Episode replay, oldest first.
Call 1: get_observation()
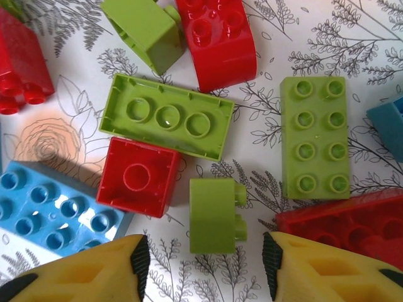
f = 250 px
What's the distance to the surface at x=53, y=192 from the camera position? Estimated at 11.7 centimetres.
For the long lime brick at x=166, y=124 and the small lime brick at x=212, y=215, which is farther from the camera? The long lime brick sits farther back.
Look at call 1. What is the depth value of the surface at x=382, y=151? Depth: 13.3 centimetres.
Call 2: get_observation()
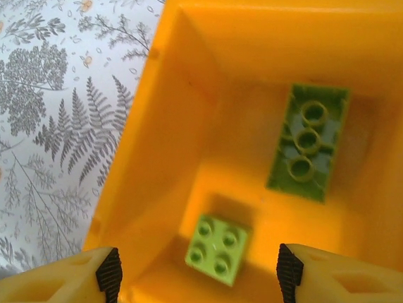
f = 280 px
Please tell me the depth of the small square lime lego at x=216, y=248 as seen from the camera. 16.1 centimetres or so.
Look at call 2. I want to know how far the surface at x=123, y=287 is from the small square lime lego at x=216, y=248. Around 5.7 centimetres, point to point.
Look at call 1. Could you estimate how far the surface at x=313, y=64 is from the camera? Looks like 13.8 centimetres.
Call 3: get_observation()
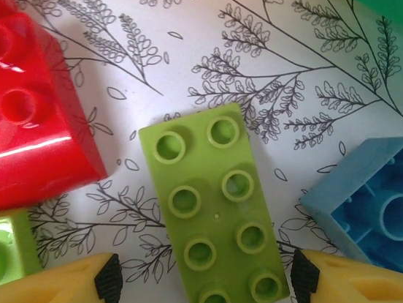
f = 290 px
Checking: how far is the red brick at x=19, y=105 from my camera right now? About 7.0 centimetres from the camera.
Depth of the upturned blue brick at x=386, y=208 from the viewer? 8.2 centimetres.
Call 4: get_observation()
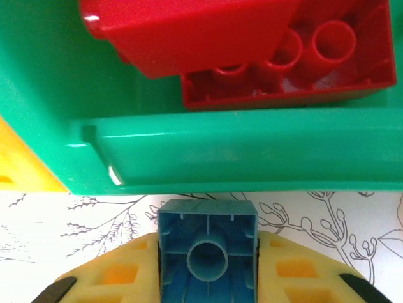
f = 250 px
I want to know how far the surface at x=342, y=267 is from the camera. Approximately 6.5 centimetres.
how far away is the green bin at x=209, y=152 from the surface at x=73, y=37 About 4.3 centimetres apart.
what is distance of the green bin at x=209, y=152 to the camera About 6.3 centimetres.
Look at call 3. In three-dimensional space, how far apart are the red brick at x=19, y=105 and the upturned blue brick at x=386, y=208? Somewhere around 10.4 centimetres.
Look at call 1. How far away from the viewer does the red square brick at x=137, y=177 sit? Looks like 11.8 centimetres.
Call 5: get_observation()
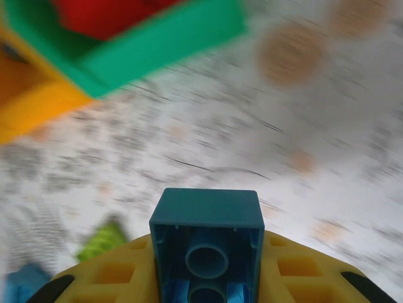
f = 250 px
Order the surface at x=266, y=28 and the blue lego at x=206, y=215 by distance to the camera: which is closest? The blue lego at x=206, y=215 is closer.
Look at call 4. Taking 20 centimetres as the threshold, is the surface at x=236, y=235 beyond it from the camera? no
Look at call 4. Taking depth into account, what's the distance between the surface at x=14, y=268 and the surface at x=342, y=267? Looks like 13.5 centimetres.
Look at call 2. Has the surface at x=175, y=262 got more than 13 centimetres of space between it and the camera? yes
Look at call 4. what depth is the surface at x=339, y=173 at It's about 6.5 centimetres away.
